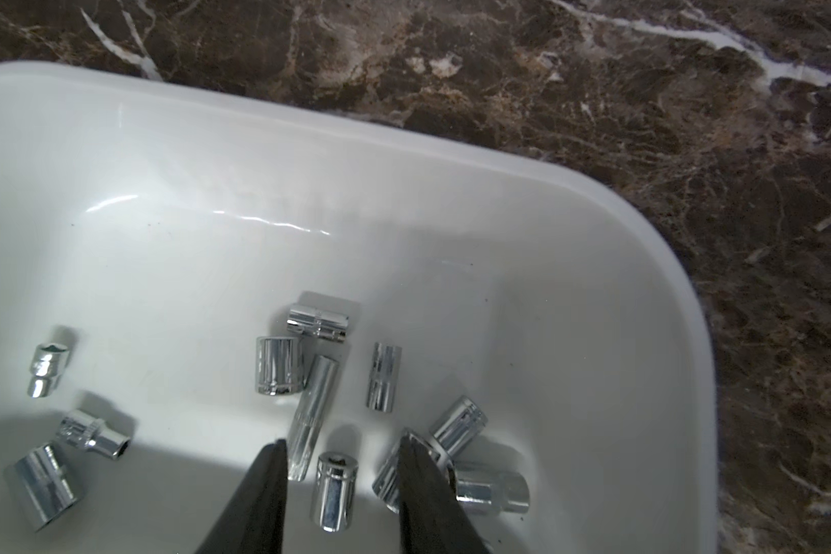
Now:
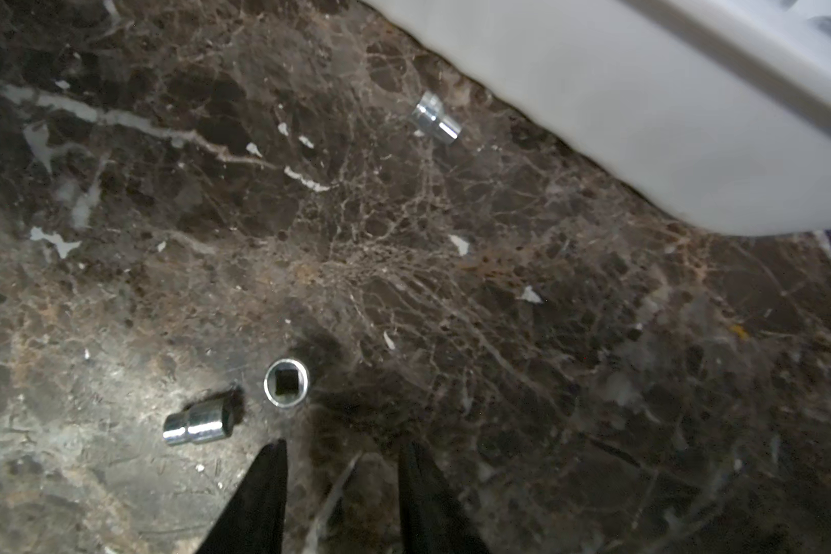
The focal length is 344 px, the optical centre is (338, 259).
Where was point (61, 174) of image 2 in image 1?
out of view
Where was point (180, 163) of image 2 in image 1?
out of view
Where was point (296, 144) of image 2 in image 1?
out of view
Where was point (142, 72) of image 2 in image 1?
out of view
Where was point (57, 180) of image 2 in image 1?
out of view
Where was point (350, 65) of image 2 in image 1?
out of view
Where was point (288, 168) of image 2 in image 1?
out of view
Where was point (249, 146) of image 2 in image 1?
out of view
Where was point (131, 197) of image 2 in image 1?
out of view
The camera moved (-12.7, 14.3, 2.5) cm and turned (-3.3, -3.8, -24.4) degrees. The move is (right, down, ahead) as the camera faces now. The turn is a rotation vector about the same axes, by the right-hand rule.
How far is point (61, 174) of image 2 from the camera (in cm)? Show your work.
Match in image 1: out of view, so can't triangulate
Depth by eye ≈ 12.3 cm
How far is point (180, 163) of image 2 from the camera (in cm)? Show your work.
Match in image 1: out of view, so can't triangulate
Depth by eye ≈ 12.3 cm
